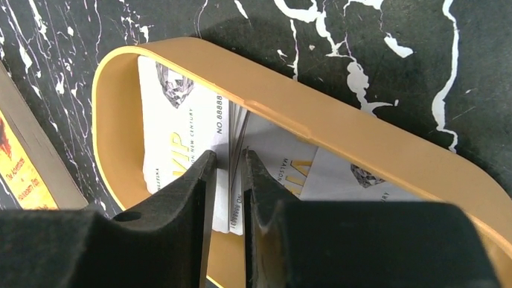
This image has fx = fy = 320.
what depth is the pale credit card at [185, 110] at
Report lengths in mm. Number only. 148
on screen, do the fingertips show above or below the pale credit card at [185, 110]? below
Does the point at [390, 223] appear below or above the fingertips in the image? below
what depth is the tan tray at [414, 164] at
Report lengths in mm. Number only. 104
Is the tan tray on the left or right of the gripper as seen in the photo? right
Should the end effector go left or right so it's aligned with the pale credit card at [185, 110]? left
